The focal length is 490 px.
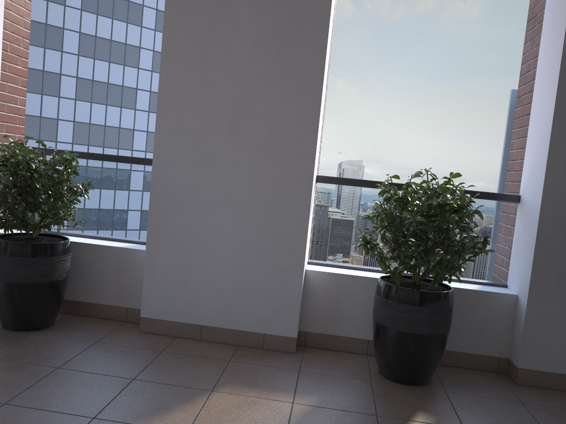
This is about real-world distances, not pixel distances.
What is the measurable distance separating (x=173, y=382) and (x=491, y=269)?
6.85 ft

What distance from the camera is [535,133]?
117 inches

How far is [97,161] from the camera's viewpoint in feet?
11.3

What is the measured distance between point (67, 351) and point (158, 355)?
0.49 metres

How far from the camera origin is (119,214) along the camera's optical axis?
344 centimetres

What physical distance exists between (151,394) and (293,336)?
38.8 inches

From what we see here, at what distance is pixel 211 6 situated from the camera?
9.59ft

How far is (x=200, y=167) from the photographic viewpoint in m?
3.00

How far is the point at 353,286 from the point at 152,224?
132cm

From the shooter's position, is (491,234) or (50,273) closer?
(50,273)

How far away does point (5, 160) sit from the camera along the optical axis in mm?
2936

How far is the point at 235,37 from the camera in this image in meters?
2.92

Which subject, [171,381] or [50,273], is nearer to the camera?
[171,381]

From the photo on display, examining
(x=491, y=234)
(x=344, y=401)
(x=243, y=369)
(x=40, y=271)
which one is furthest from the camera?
(x=491, y=234)

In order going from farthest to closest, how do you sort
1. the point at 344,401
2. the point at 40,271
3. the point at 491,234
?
the point at 491,234 > the point at 40,271 > the point at 344,401

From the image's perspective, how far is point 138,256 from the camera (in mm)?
3236

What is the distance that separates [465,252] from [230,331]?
1472 mm

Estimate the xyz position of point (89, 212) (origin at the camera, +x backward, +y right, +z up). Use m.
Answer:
(-3.46, -1.36, 0.00)

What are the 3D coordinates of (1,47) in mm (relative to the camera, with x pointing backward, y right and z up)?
(-3461, -1984, 1165)

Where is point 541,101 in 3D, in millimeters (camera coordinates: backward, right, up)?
(-2939, 1549, 661)

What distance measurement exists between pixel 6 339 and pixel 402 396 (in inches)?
87.4

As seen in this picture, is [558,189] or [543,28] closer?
[558,189]

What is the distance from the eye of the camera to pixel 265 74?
2913mm
